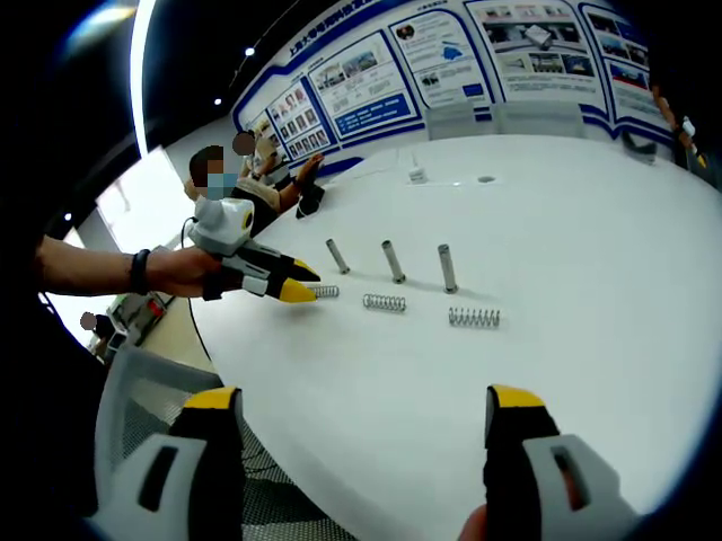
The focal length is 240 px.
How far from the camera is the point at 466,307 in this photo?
23.1 cm

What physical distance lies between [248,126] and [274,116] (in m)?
0.953

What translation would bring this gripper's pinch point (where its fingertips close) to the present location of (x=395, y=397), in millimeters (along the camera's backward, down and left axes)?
(-61, 41, -22)

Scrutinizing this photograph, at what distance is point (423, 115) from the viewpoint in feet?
6.031

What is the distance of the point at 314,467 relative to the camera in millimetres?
154

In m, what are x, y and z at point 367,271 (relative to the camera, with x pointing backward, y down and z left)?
(-0.347, -0.012, -0.003)

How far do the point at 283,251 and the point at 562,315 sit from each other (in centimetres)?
54.5

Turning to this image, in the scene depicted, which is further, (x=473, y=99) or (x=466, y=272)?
(x=473, y=99)

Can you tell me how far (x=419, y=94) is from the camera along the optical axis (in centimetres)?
167.9

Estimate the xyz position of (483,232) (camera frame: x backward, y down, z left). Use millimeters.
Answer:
(-311, -68, -172)

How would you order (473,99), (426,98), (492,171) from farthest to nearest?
1. (426,98)
2. (473,99)
3. (492,171)

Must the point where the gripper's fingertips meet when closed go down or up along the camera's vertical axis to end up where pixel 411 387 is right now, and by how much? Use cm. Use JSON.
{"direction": "down", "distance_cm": 3.2}

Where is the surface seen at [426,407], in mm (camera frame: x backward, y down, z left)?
(-169, 105, -50)

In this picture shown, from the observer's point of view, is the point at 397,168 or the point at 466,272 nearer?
the point at 466,272

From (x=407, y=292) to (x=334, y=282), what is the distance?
124 mm

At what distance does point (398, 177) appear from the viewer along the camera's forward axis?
0.654 meters

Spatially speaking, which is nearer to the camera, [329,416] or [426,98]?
[329,416]

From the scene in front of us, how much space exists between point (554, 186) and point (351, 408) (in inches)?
20.06

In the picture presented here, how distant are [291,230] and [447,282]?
1.683ft

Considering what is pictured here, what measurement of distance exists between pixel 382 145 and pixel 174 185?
366.2cm

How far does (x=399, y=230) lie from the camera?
1.329ft

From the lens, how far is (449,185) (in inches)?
18.92

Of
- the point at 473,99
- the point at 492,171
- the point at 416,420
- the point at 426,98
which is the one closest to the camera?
the point at 416,420

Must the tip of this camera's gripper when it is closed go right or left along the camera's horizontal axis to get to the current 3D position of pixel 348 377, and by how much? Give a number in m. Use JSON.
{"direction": "left", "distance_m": 0.021}

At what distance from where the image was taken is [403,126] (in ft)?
6.759

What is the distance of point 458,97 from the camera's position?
1.503m

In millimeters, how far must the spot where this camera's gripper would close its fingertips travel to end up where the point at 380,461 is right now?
83
